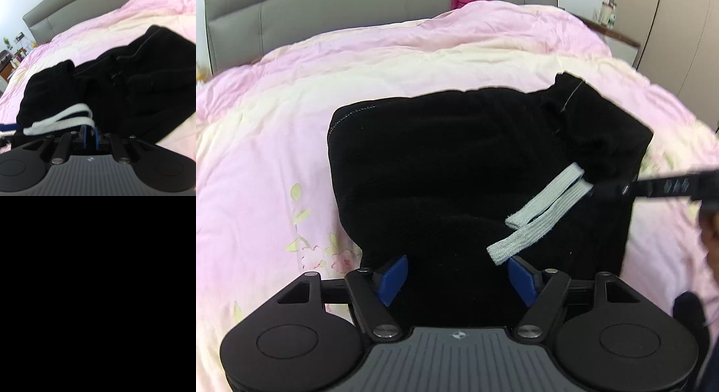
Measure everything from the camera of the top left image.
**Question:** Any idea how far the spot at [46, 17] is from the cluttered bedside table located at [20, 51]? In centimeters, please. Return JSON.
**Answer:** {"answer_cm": 85.5}

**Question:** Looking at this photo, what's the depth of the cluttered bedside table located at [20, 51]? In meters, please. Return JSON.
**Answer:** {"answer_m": 1.420}

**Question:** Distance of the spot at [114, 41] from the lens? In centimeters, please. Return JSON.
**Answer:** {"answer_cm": 36.7}

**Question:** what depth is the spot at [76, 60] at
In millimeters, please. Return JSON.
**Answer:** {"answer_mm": 397}

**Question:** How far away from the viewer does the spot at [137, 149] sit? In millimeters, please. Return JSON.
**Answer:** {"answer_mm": 70}

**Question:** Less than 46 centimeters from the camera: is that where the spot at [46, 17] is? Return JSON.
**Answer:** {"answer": false}

